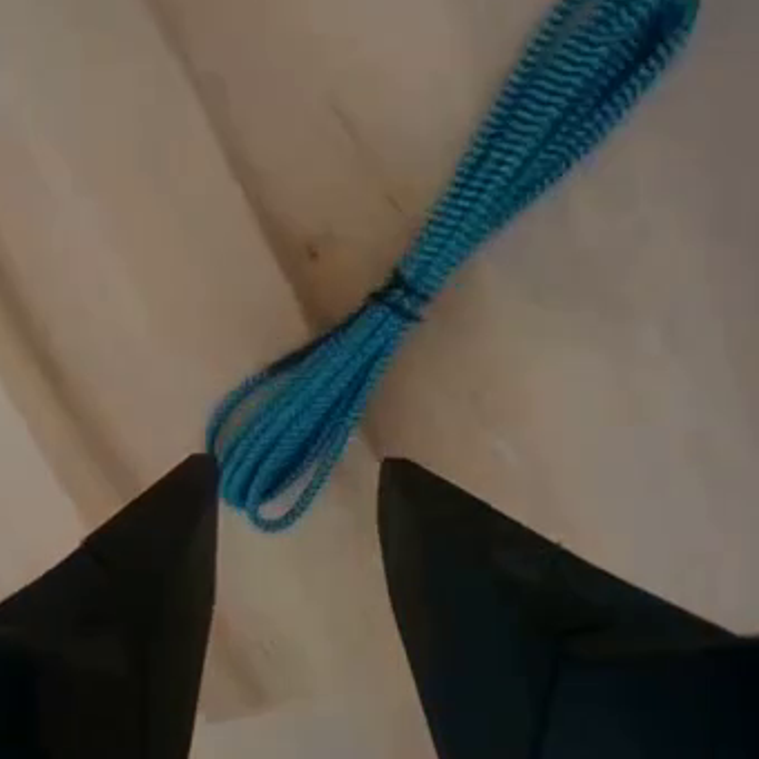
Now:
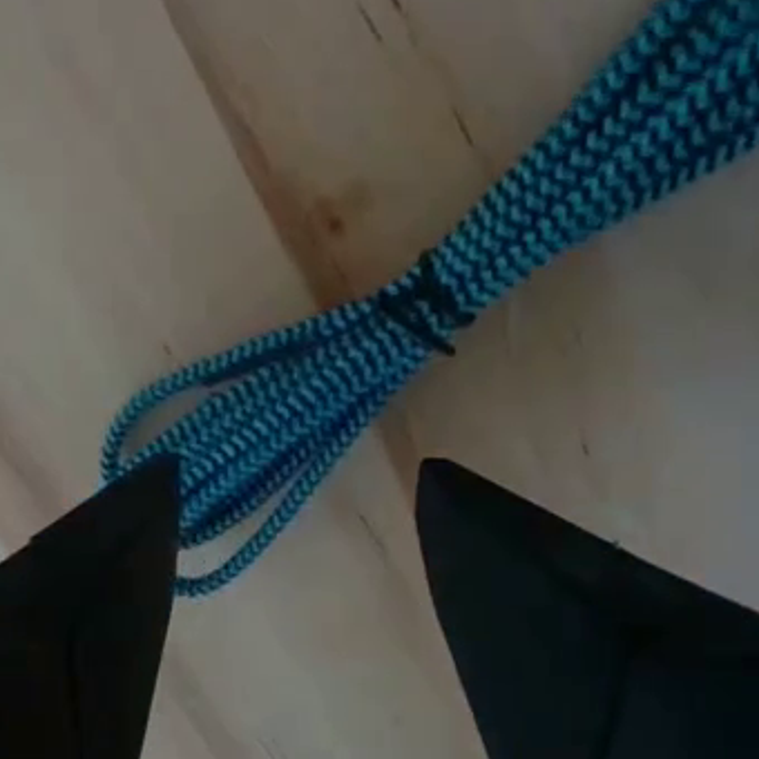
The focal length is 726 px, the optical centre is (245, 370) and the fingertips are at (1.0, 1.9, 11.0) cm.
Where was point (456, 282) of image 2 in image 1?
[415, 275]
